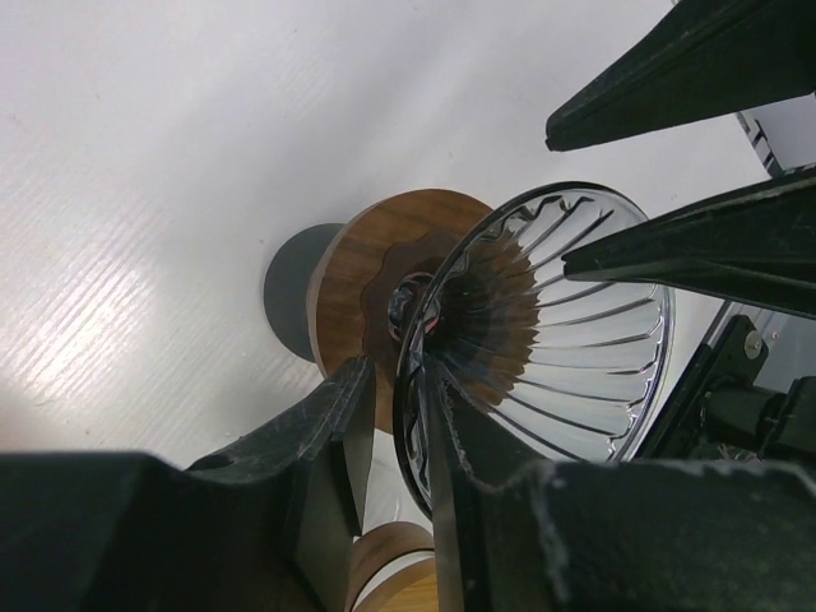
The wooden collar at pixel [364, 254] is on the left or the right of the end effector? Left
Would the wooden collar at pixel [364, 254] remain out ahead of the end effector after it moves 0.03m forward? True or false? True
